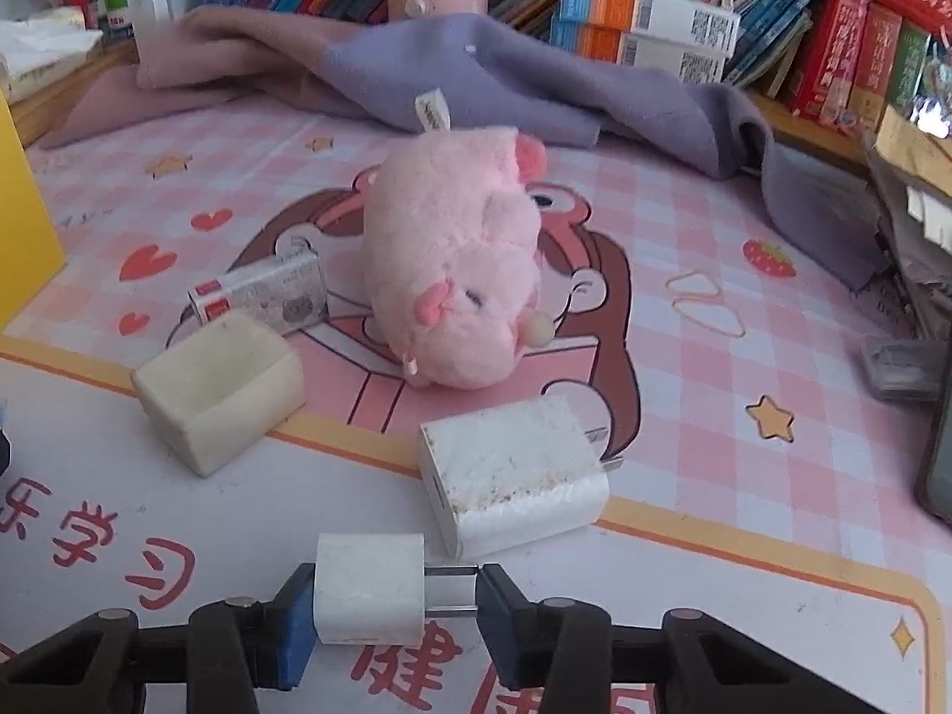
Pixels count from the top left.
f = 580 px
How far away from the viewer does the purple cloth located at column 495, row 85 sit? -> 0.33 m
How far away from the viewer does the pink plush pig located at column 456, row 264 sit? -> 0.19 m
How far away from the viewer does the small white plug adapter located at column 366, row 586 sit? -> 0.13 m
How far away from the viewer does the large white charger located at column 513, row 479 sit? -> 0.17 m
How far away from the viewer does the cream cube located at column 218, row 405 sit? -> 0.19 m
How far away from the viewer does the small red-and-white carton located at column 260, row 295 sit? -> 0.22 m
